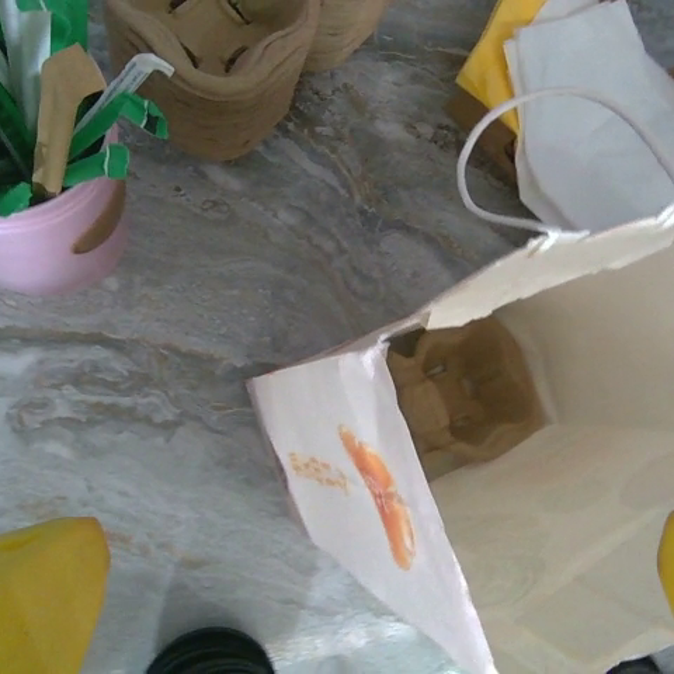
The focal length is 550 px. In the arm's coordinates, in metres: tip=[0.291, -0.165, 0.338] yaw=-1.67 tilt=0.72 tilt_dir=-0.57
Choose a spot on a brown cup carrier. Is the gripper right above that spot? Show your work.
Brown cup carrier: pixel (464, 393)
Going straight down, the gripper lands at: (209, 465)
Error right in the image ≈ 0.202 m
Error up in the image ≈ 0.056 m
Image right, in the arm's axes = (cos(yaw), sin(yaw)) = (cos(-1.67), sin(-1.67)) = (-0.099, -0.995)
Image up, in the arm's axes = (-sin(yaw), cos(yaw)) = (0.995, -0.099)
Move = error right · image right + error up · image up = 0.202 · (-0.099, -0.995) + 0.056 · (0.995, -0.099) = (0.036, -0.207) m
Target = tip + move = (0.291, -0.165) + (0.036, -0.207) = (0.327, -0.372) m
Length of the move = √(0.036² + (-0.207)²) = 0.210 m
Lined up (within 0.02 m)? 0.210 ≥ 0.02, so no
